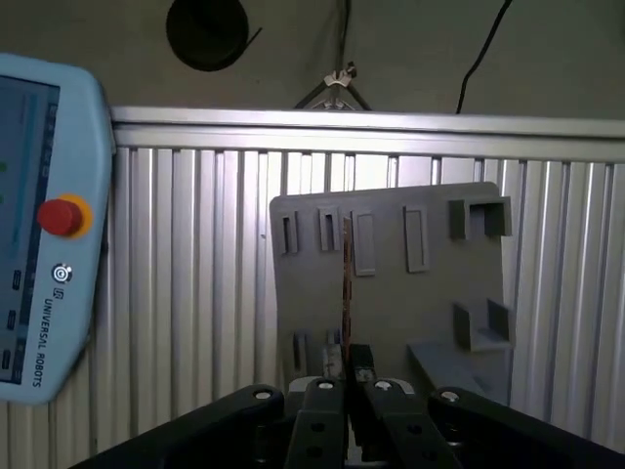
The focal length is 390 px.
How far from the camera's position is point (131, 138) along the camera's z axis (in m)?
0.350

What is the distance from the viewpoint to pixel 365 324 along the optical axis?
0.352 metres

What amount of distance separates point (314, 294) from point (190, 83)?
3.409 ft

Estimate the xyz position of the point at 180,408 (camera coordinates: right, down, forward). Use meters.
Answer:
(-0.125, 0.160, 0.360)

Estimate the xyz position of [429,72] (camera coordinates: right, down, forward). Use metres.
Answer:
(0.347, -0.496, 1.148)

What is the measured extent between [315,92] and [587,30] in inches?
36.39

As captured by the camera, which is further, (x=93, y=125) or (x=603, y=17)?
(x=603, y=17)

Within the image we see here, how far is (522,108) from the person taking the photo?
3.803 ft

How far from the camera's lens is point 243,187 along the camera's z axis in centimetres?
35.3

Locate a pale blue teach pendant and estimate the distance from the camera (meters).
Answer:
(39, 243), 0.328 meters

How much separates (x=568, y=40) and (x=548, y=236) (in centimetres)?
113.5

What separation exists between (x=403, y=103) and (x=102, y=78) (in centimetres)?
93.0

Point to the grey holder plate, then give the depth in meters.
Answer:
(410, 304), 0.351 meters

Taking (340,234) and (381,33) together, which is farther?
(381,33)

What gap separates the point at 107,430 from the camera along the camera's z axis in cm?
36.8

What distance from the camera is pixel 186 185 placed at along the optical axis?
35.3 centimetres

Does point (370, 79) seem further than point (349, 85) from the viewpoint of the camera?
Yes

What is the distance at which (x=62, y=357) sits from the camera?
331 millimetres

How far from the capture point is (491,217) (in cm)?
33.2
